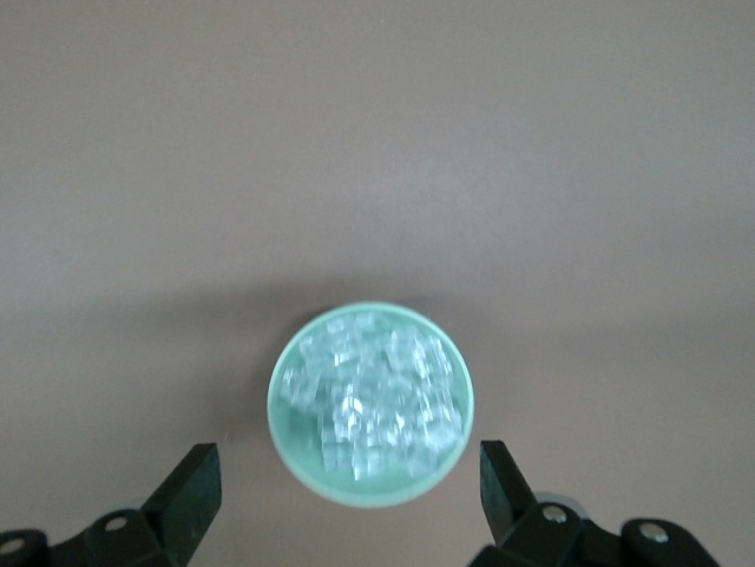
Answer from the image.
The gripper's remaining advance to be level with the ice @ column 374, row 398 is 14.6 centimeters.
Lining my fingers up with the ice @ column 374, row 398 takes a sideways move of 0.8 centimeters to the right.
